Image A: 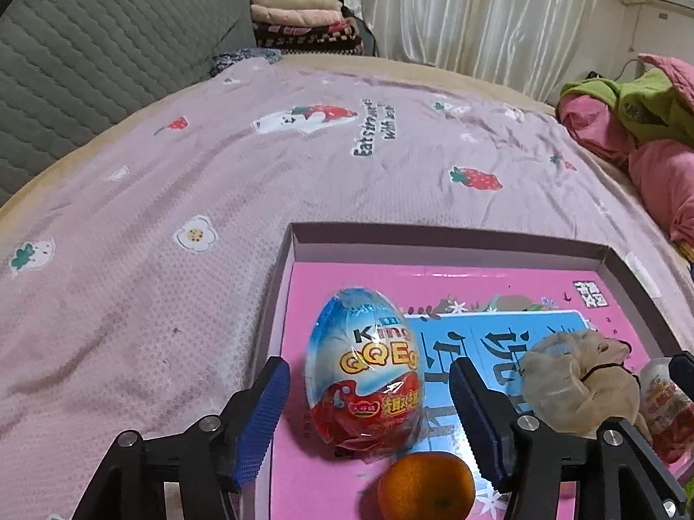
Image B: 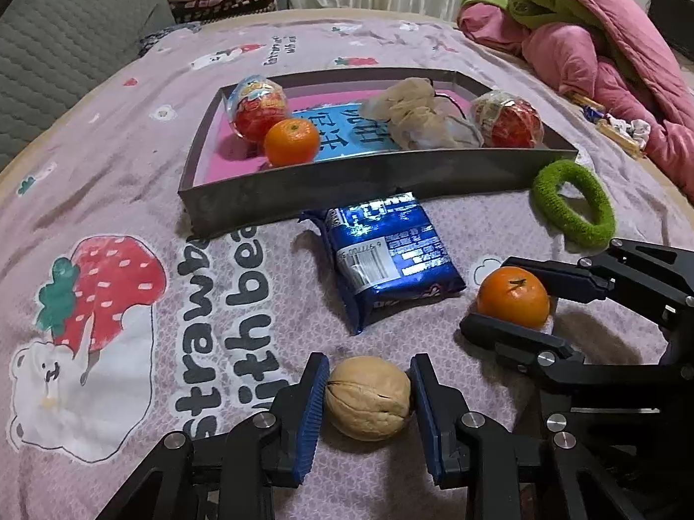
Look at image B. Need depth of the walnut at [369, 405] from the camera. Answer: Roughly 9.6 cm from the viewpoint.
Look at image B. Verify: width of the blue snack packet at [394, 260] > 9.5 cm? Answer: no
